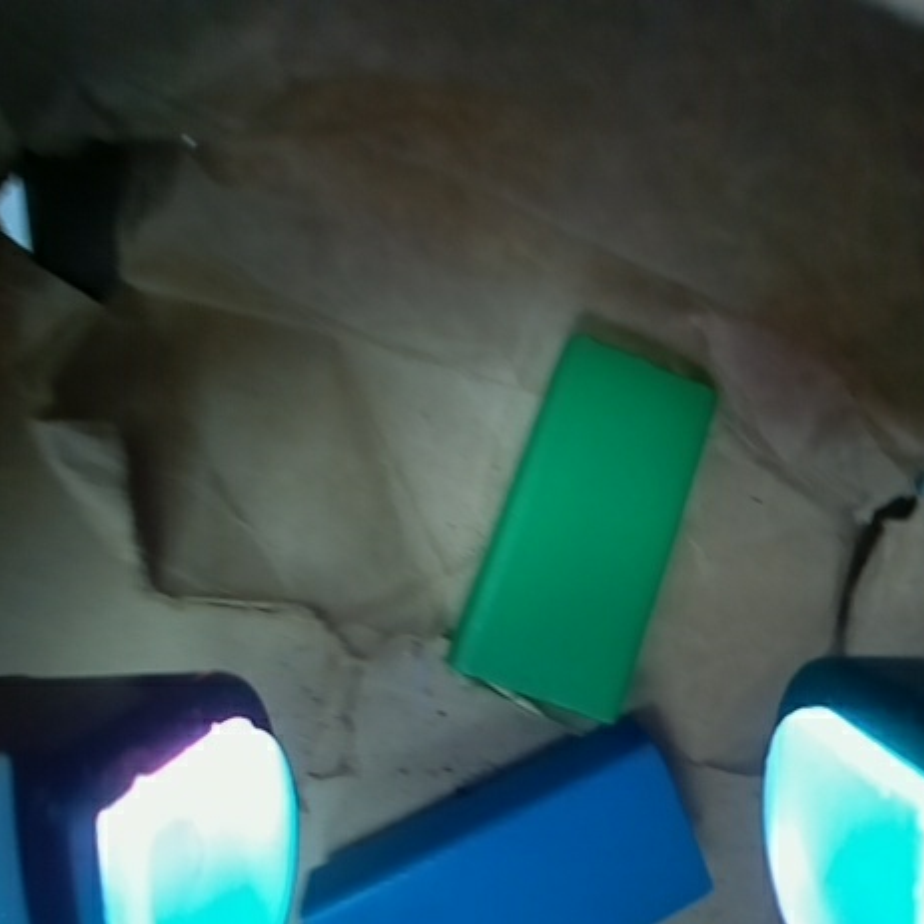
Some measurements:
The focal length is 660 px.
Operator: If you measured the green block at pixel (587, 529) with a tape, what would you get along its longest side, in cm?
Robot: 6.4 cm
Operator: Give your best guess for how wide the green block at pixel (587, 529) is. Measure in cm.
Robot: 3.0 cm
Operator: At what distance from the camera does the bright blue block at pixel (509, 859) appear, in cm?
Robot: 10.6 cm
